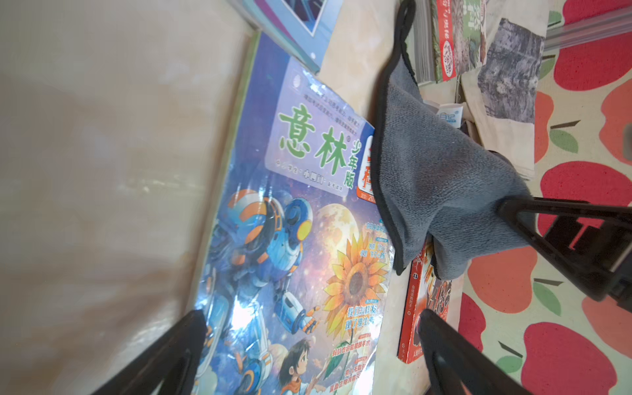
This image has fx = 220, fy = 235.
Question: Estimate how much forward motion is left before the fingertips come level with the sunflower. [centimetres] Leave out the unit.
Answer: 8.2

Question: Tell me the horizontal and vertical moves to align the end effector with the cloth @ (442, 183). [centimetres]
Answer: right 11.7, up 0.6

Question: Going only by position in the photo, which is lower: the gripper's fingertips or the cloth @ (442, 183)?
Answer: the gripper's fingertips

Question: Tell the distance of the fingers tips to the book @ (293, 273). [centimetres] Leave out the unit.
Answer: 5.4

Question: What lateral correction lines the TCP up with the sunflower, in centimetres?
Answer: right 4.0

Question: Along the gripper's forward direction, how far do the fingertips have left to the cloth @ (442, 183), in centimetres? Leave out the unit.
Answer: 11.9

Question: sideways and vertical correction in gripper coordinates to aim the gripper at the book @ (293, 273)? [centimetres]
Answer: left 1.3, down 2.3

